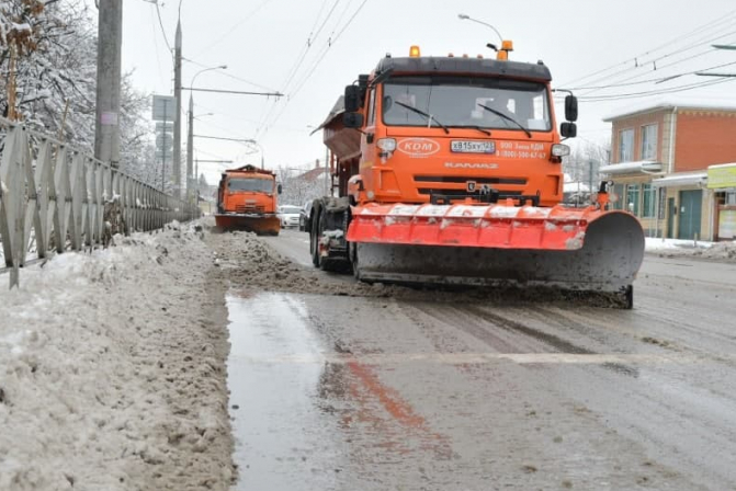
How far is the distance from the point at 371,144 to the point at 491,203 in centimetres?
174

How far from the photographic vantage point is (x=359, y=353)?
21.0 feet

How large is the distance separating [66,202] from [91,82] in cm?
1596

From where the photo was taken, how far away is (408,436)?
425 cm

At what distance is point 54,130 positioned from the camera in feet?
68.7

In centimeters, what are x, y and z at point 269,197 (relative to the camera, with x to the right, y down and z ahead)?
(-411, -198, 3519)

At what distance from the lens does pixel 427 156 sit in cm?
1034

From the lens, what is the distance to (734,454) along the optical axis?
395 cm

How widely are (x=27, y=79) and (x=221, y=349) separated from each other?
14.2 m

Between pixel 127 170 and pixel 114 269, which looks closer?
pixel 114 269

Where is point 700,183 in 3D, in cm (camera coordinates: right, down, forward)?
(1587, -296, 3995)

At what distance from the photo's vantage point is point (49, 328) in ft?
15.8

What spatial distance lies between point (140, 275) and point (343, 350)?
11.1 feet

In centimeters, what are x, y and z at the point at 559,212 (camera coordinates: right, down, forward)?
(211, -37, 922)

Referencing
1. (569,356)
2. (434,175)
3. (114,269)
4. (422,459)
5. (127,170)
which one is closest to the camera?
(422,459)

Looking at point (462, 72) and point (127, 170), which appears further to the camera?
point (127, 170)

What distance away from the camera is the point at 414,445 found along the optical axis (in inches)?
161

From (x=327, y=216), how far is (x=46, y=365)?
991cm

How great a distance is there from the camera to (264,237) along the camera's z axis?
3101cm

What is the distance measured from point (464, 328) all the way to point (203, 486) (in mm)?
4556

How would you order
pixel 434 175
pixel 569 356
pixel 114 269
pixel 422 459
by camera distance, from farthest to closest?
pixel 434 175 > pixel 114 269 > pixel 569 356 > pixel 422 459

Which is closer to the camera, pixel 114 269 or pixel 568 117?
pixel 114 269

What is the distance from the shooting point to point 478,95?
10.7 m
